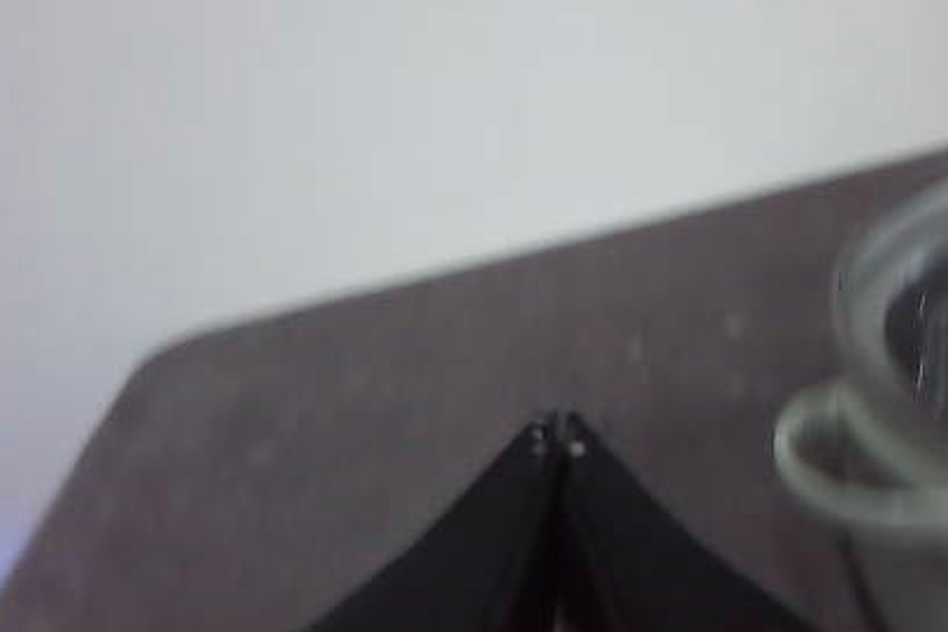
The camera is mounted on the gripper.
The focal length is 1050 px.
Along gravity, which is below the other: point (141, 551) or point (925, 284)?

point (141, 551)

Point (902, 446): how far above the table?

13.2 cm

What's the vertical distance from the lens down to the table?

34.2 cm

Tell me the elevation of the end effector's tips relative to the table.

26.6 cm

